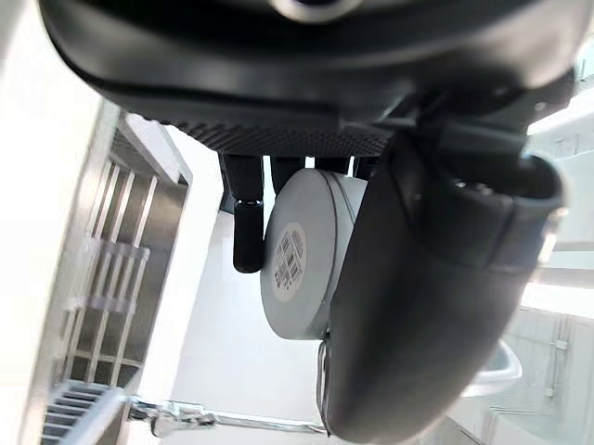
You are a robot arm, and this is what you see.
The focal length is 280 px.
Q: Estimate how far from the lens the spot at pixel (501, 62) is. Give it in cm. Number only.
A: 4.0
Q: Estimate how far from the lens the spot at pixel (252, 145) is. Give it in cm. Number only.
A: 8.4
Q: Estimate how far from the lens the spot at pixel (139, 341) is. Give it in cm. Number only.
A: 47.0
Q: Estimate how far from the lens the spot at pixel (50, 51) is. Give it in cm. Number only.
A: 18.2
